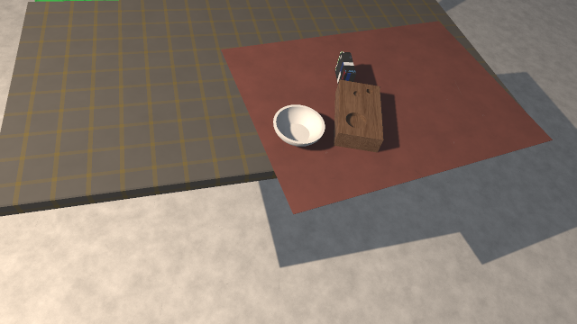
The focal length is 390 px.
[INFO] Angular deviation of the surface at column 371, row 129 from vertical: 90°
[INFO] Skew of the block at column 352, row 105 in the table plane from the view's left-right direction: 85°
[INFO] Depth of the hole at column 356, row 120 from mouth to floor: 9mm
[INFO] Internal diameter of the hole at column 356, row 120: 40mm
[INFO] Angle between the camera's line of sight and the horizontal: 53°
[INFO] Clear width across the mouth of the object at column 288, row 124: 85mm
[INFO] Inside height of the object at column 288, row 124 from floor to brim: 27mm
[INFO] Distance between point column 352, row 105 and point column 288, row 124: 130mm
